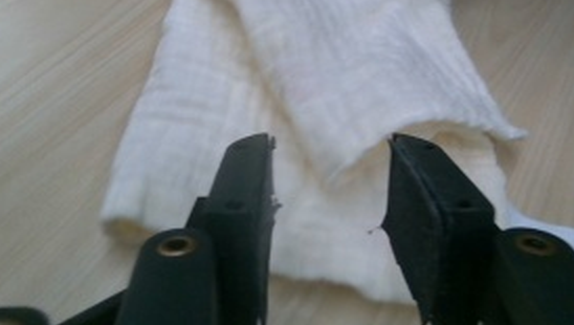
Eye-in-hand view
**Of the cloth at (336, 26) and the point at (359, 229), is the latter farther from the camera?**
no

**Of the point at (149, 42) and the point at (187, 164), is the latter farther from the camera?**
no

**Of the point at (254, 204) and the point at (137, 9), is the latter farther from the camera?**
yes

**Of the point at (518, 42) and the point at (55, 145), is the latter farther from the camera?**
no

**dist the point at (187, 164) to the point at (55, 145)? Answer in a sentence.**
It comes to 5.0 centimetres.

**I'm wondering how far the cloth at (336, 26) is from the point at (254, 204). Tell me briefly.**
approx 15.8 centimetres

